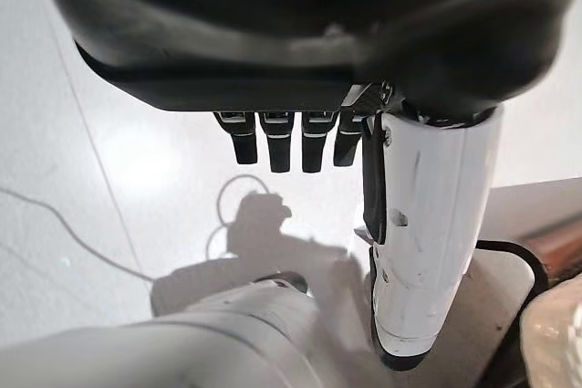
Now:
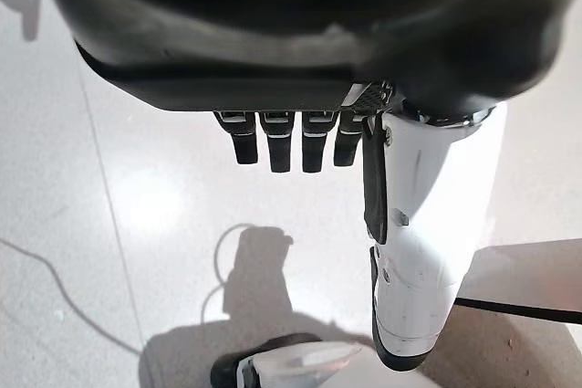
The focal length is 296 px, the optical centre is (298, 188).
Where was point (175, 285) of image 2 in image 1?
[169, 234]
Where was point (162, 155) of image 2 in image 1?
[145, 112]
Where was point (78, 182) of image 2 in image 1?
[65, 141]
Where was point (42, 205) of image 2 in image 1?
[33, 165]
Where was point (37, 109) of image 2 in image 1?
[13, 67]
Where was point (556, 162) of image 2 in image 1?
[532, 109]
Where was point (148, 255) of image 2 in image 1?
[141, 208]
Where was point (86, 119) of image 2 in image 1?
[63, 76]
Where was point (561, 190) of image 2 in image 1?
[534, 136]
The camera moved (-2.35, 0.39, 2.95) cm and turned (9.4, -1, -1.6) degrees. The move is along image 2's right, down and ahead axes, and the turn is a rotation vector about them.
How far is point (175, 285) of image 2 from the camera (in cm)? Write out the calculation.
In image 1: (169, 234)
Lens distortion: small
Without the rotation = (169, 234) rotated by (-9.4, 1, 1.6) degrees = (168, 281)
Shift in x = 168 - 175 = -7 px, too small to triangulate
Depth ≈ 49.3 cm
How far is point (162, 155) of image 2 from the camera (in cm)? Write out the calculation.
In image 1: (145, 112)
Lens distortion: small
Without the rotation = (145, 112) rotated by (-9.4, 1, 1.6) degrees = (157, 159)
Shift in x = 157 - 162 = -5 px, too small to triangulate
Depth ≈ 57.9 cm
